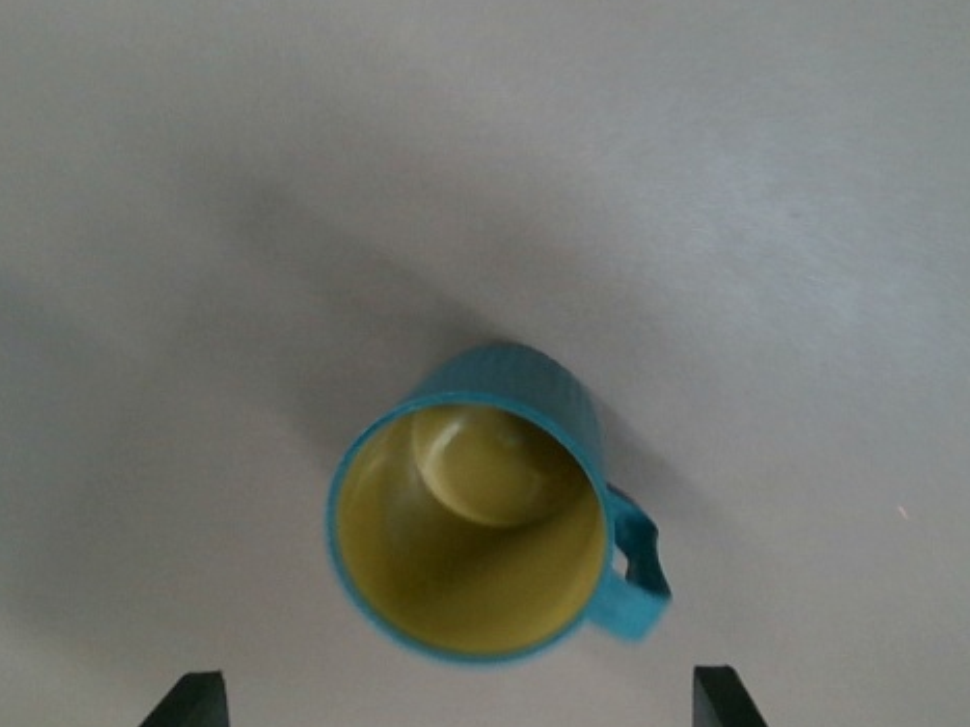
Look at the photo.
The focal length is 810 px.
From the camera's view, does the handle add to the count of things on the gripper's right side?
Yes.

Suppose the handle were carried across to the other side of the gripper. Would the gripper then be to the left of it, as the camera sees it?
No.

